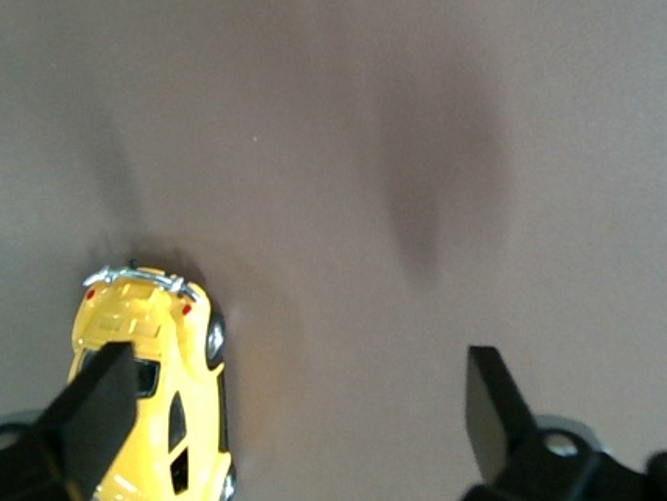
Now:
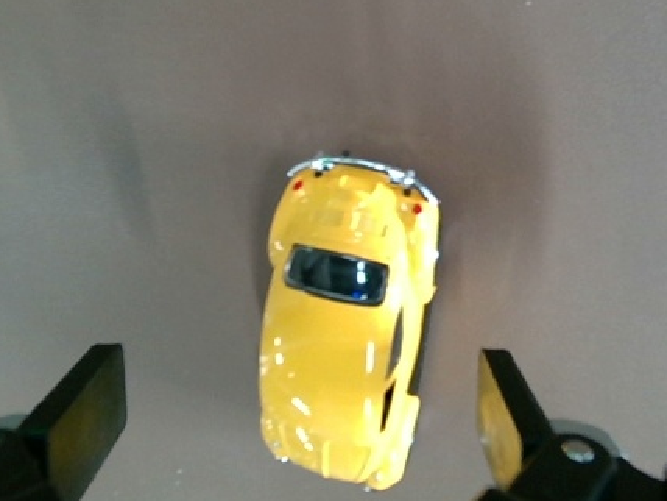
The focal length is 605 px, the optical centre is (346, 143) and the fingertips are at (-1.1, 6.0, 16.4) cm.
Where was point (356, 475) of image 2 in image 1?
out of view
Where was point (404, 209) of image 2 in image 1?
[176, 311]
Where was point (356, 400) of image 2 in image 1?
[147, 472]
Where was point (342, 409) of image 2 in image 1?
[139, 480]
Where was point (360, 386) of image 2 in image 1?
[149, 461]
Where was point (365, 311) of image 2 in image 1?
[143, 401]
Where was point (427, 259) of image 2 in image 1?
[199, 347]
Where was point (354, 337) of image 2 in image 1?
[136, 422]
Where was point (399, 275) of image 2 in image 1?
[172, 367]
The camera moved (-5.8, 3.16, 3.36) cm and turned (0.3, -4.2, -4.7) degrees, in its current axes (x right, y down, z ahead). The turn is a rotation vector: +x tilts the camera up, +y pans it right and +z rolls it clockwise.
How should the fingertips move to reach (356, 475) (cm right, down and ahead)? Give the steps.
Match in image 1: out of view, so can't triangulate
Depth: about 17.1 cm
Right of the camera = (x - centre x) * depth / focal length = (356 - 346) * 17.1 / 605 = 0.3 cm
Down from the camera = (y - centre y) * depth / focal length = (475 - 143) * 17.1 / 605 = 9.4 cm
Offset = (right, down, depth) - fingertips = (0.3, 9.4, 17.1) - (-1.1, 6.0, 16.4) = (1.4, 3.4, 0.7) cm
Would the fingertips close on that exact spot? no
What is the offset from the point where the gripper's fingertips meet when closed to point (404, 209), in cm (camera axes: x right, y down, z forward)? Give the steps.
Match in image 1: (176, 311)
Lens distortion: small
With the camera's turn undone = (176, 311) rotated by (-0.3, 4.2, 4.7) degrees = (210, 299)
Shift in x = 210 - 404 = -194 px
Pixels from centre = 210 - 346 = -136 px
Depth = (focal length * move right - pixels from centre * move ahead) / shift = (605 * (-5.8) - (-136) * 3.36) / (-194) = (-3509 - (-456.96)) / (-194) = -3052.04 / (-194) = 15.7 cm
Right of the camera = (x - centre x) * depth / focal length = (404 - 346) * 15.7 / 605 = 1.5 cm
Down from the camera = (y - centre y) * depth / focal length = (209 - 143) * 15.7 / 605 = 1.7 cm
Offset = (right, down, depth) - fingertips = (1.5, 1.7, 15.7) - (-1.1, 6.0, 16.4) = (2.6, -4.3, -0.7) cm
Would the fingertips close on that exact spot? no
